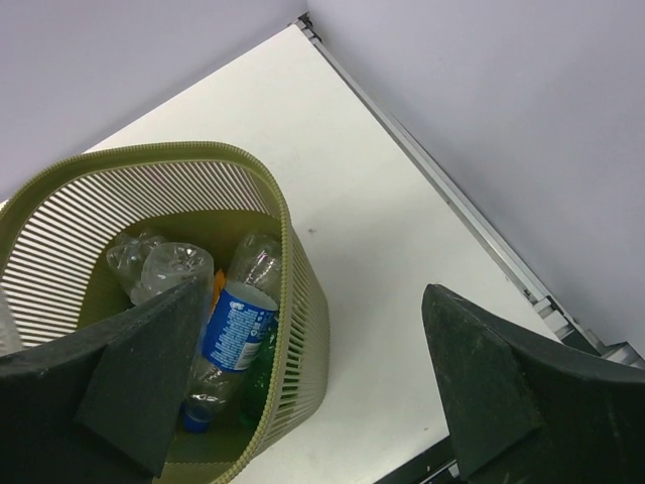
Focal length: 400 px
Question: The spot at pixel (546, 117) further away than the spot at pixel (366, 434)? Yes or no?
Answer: No.

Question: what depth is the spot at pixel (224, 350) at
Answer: Approx. 400 millimeters.

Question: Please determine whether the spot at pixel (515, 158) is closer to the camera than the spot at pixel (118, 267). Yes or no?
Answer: No.

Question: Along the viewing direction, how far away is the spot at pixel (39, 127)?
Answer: Approx. 653 millimeters.

